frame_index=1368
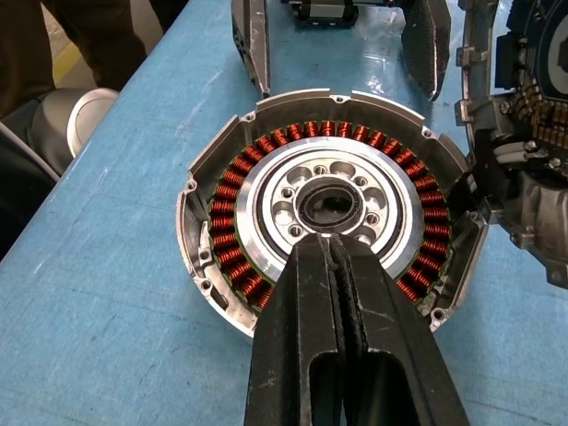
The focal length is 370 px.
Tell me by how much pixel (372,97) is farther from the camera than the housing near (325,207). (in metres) 0.022 metres.
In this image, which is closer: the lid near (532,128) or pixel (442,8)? The lid near (532,128).
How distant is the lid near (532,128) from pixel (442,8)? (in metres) 0.122 metres.
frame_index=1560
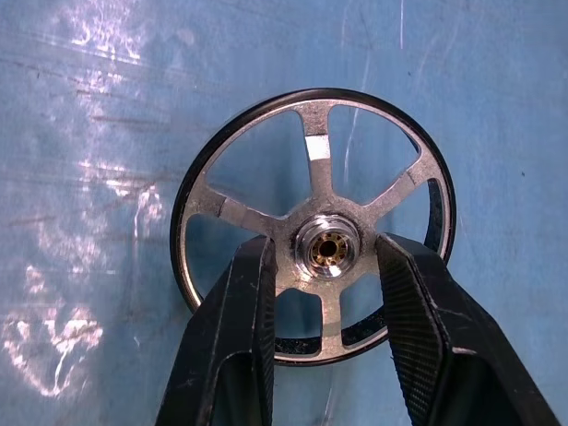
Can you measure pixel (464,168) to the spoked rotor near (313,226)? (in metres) 0.116 metres.
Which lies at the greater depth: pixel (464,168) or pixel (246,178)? Pixel (464,168).
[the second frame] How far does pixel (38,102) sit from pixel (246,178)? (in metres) 0.069 metres.
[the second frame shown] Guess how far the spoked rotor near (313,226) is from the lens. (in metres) 0.097 metres.
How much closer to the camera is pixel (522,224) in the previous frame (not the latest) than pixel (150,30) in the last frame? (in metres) 0.023 metres.
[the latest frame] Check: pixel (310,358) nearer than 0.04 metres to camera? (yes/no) No.
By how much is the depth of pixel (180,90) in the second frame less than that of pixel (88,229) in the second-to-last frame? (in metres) 0.038 metres.
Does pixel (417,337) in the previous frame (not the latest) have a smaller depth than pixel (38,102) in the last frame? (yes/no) Yes.
